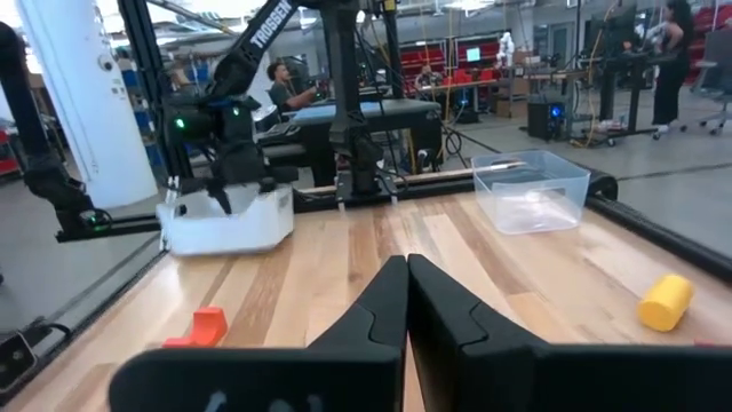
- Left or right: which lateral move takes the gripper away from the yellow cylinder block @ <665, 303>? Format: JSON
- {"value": "left"}
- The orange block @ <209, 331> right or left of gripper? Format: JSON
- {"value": "left"}
